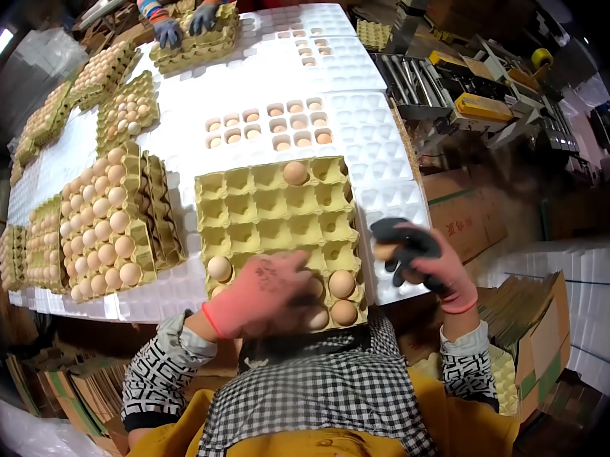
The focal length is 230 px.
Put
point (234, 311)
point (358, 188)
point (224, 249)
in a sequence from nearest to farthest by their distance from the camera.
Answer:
point (234, 311) → point (224, 249) → point (358, 188)

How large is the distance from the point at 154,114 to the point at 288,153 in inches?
18.13

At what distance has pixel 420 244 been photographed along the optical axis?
26.5cm

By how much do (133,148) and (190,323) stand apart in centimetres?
36.5

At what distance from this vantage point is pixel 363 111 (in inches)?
23.57

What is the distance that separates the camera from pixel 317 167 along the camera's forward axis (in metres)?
0.403

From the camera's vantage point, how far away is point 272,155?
1.896 ft

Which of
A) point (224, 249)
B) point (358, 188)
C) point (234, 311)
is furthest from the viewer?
point (358, 188)

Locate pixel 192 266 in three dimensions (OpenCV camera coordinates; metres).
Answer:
(-0.288, 0.098, 0.544)

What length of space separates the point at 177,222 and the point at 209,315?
36.6 cm

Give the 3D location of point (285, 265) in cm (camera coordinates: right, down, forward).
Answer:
(-2.5, 4.7, 29.7)

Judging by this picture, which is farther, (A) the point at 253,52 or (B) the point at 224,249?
(A) the point at 253,52

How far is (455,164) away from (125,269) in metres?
1.939

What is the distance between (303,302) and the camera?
318 mm

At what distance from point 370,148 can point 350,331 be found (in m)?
0.448

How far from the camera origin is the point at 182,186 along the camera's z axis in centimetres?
55.4

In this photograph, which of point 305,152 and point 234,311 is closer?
point 234,311

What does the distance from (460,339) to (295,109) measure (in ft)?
2.198

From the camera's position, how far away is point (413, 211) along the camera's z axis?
0.578m

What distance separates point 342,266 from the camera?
14.93 inches

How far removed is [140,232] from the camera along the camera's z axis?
1.092 ft

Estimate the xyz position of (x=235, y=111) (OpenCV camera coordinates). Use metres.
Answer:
(-0.192, -0.336, 0.583)

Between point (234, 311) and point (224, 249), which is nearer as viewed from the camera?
point (234, 311)
